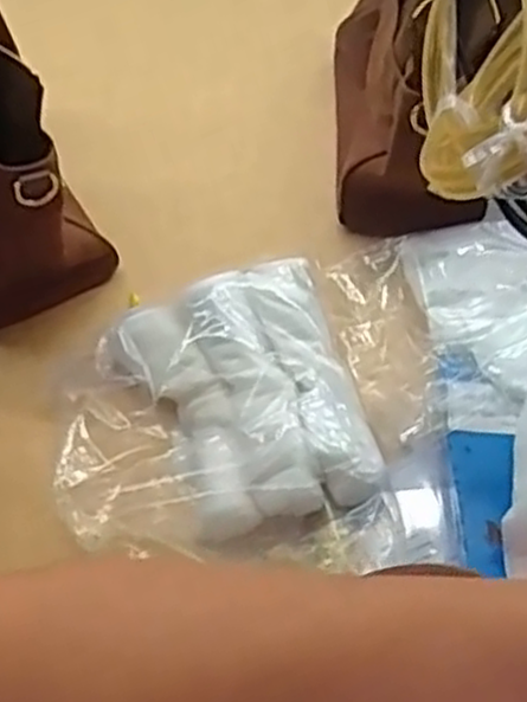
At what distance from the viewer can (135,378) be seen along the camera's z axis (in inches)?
25.49

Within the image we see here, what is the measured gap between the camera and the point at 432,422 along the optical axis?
0.62 m

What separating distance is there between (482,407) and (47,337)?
0.34 metres

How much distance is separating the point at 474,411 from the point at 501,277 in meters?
0.13

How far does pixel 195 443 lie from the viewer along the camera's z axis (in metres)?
0.63

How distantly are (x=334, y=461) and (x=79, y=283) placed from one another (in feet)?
0.90

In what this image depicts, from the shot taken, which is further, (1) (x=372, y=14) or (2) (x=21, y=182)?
(1) (x=372, y=14)

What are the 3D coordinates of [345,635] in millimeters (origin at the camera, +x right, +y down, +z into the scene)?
(27, 95, 298)

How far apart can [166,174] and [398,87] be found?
22.8 cm

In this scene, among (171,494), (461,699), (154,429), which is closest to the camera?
(461,699)

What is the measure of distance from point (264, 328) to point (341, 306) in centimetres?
8.2

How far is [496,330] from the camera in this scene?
0.64m

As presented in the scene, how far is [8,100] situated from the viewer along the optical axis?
23.54 inches

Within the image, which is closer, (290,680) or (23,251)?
(290,680)

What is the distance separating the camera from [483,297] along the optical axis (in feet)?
2.22

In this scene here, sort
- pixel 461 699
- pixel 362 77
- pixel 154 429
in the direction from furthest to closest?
pixel 362 77 → pixel 154 429 → pixel 461 699

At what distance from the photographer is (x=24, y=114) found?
60.0 cm

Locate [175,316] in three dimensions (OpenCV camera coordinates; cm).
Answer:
(-6.4, -2.5, 67.8)

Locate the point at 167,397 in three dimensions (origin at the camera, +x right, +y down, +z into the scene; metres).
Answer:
(-0.068, 0.033, 0.659)

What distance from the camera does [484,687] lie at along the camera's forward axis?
0.949 feet

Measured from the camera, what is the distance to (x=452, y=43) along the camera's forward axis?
1.496ft

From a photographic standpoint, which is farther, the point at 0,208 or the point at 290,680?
the point at 0,208

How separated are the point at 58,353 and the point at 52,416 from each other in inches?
2.09
